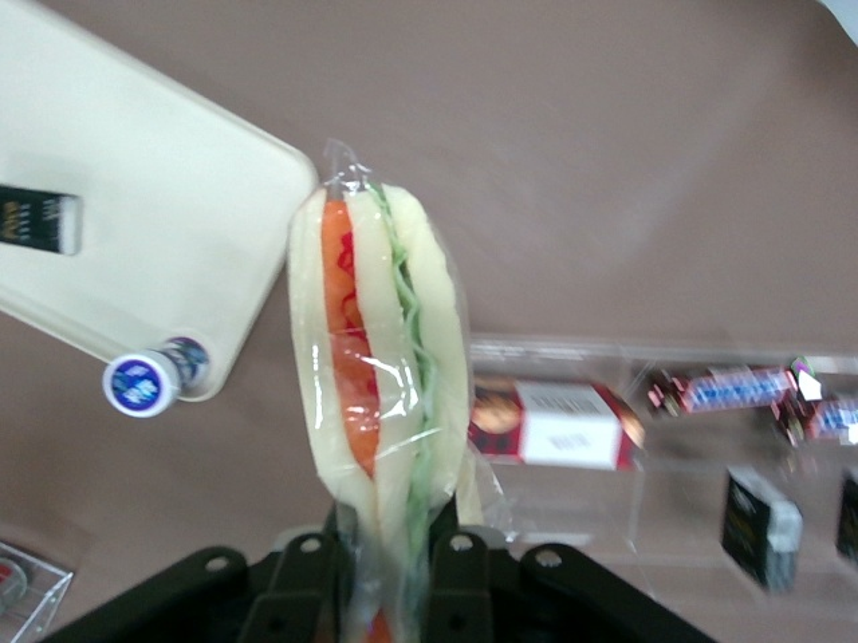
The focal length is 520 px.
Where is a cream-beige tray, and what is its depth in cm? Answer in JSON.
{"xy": [148, 253], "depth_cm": 49.0}
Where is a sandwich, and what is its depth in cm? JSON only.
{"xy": [380, 389], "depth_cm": 13.0}
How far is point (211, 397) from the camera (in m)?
0.517
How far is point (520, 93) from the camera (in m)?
0.469
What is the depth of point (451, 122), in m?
0.473
